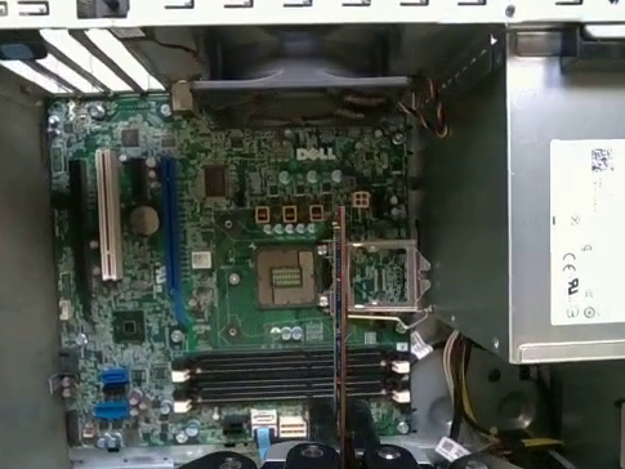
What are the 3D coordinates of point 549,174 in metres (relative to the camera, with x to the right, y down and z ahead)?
(0.100, -0.025, 0.216)

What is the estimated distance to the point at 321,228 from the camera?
35.4 centimetres

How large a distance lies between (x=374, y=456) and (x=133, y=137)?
0.962 ft

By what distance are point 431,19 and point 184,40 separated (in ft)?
0.34

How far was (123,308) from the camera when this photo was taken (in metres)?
0.35

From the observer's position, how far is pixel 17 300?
0.30 meters

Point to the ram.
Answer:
[339,317]

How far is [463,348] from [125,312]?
0.24 m

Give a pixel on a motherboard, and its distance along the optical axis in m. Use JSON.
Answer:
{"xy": [251, 291], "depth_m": 0.353}

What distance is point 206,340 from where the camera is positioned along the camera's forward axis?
0.35 metres

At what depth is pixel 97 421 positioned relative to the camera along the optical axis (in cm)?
34.8

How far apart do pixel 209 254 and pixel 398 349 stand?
14.6 centimetres

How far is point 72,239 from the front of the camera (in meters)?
0.34

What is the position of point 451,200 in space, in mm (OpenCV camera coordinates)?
(79, -19, 290)

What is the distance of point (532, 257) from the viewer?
0.22 m

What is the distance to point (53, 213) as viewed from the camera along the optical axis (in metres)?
0.35

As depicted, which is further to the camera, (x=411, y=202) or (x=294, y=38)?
(x=411, y=202)

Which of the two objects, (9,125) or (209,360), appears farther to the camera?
(209,360)
